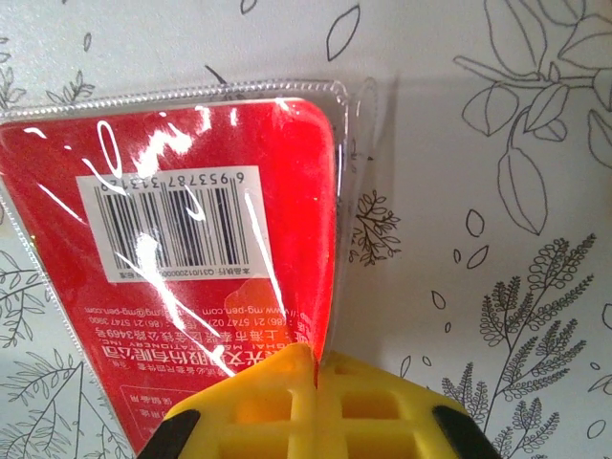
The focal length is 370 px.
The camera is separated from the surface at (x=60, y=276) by 9.8cm.
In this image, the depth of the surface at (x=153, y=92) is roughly 7.6cm.
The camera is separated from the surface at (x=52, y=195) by 8.7cm.
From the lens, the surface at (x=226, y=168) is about 7.9cm away.
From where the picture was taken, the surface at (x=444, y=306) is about 9.1cm away.
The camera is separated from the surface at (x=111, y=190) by 8.4cm.
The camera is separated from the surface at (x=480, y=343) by 9.5cm.
